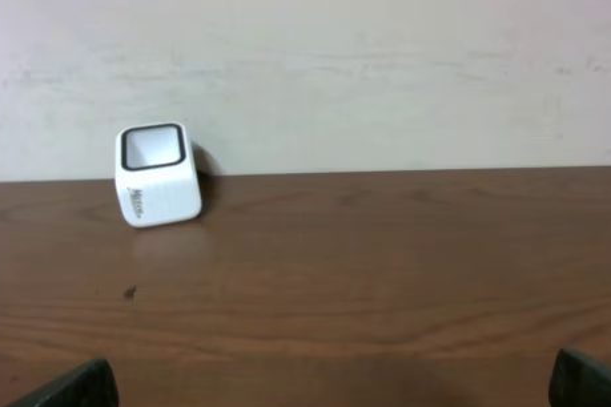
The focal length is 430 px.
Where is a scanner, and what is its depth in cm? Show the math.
Position in the image: (159, 173)
Opposite edges: (115, 181), (196, 167)
Size in the image = sqrt((196 - 115)**2 + (181 - 167)**2) = 82 px
True size ~ 8.7 cm
Distance from the camera = focal length * true size / size in the image = 430 * 8.7 / 82 = 45.6 cm
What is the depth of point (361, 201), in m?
0.53
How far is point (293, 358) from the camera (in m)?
0.32
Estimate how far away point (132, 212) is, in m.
0.48
